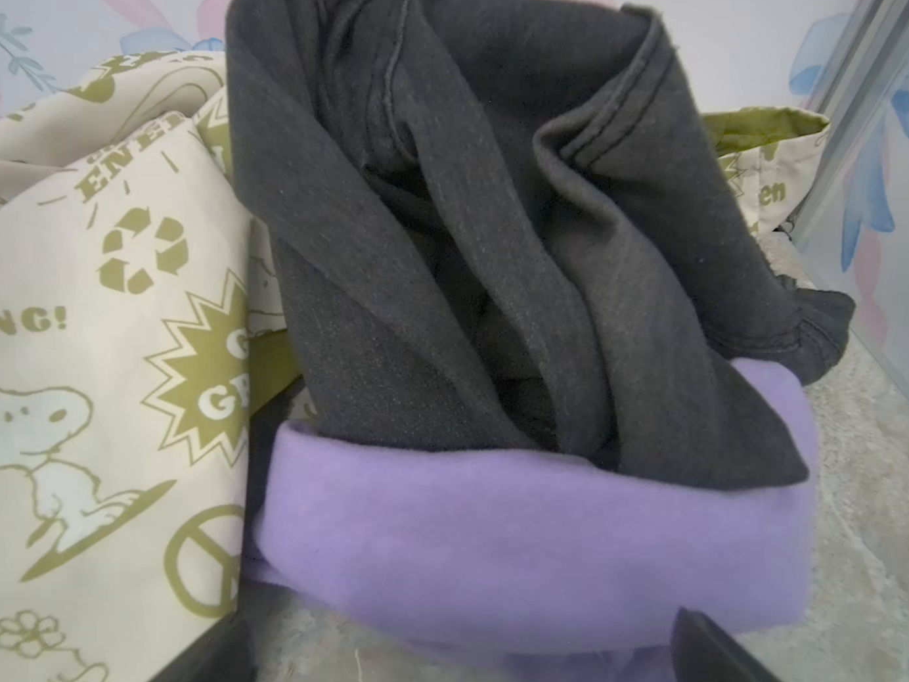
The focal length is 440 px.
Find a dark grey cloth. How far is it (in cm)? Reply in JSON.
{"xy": [526, 278], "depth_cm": 11.5}
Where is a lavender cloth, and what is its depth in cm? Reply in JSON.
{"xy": [521, 560], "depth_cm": 12.7}
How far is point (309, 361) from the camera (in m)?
0.151
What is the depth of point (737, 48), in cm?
35.1
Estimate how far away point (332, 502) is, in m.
0.136
